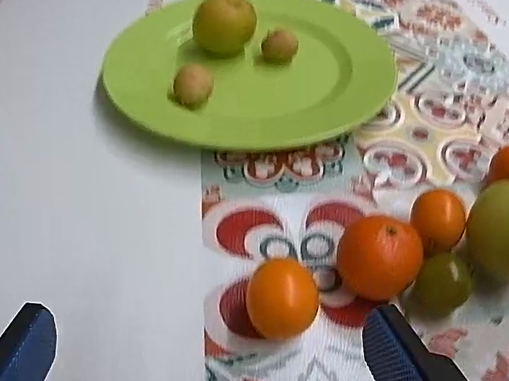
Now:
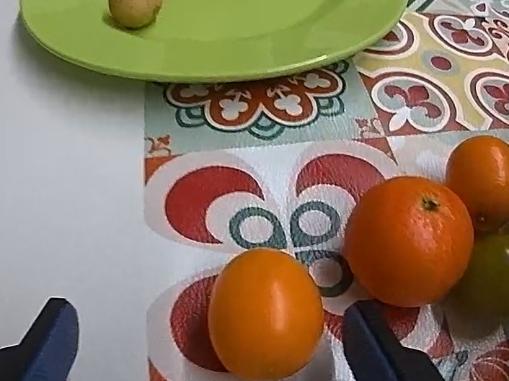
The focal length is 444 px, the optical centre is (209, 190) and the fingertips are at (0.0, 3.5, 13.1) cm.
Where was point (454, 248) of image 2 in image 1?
[407, 262]
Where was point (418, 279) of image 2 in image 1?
[382, 281]
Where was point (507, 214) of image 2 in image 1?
[452, 242]
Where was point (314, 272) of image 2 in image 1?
[316, 277]
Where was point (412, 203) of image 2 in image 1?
[378, 232]
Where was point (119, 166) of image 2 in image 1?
[181, 205]
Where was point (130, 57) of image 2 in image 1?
[190, 129]
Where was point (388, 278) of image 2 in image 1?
[364, 281]
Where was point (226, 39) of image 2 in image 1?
[260, 117]
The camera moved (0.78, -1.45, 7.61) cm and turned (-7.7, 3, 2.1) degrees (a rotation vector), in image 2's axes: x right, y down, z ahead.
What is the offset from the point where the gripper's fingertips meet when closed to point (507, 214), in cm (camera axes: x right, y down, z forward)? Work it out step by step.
Same point in image 1: (452, 242)
Lens distortion: too large to triangulate
Estimated depth ≈ 13.0 cm
Right of the camera ≈ 10.5 cm
Down from the camera ≈ 0.8 cm
Offset = (right, down, depth) - fingertips = (10.5, 0.8, 13.0) - (0.0, 3.5, 13.1) = (10.5, -2.7, -0.1) cm
If I closed now, would that point be between the fingertips? no
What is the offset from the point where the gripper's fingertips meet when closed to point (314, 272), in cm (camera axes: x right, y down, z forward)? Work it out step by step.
Same point in image 1: (316, 277)
Lens distortion: small
With the camera's turn undone = (316, 277) rotated by (7.7, -3, -2.1) degrees = (292, 212)
Disparity in y = 212 - 272 = -60 px
Pixels from centre = 212 - 190 = 22 px
Depth = (focal length · move down - pixels from centre · move ahead) / disparity = (444 · (-1.45) - 22 · 7.61) / (-60) = (-643.8 - 167.42) / (-60) = -811.22 / (-60) = 13.5 cm
Right of the camera ≈ 3.3 cm
Down from the camera ≈ 2.6 cm
Offset = (right, down, depth) - fingertips = (3.3, 2.6, 13.5) - (0.0, 3.5, 13.1) = (3.3, -0.9, 0.4) cm
If I closed now, would that point be between the fingertips? maybe
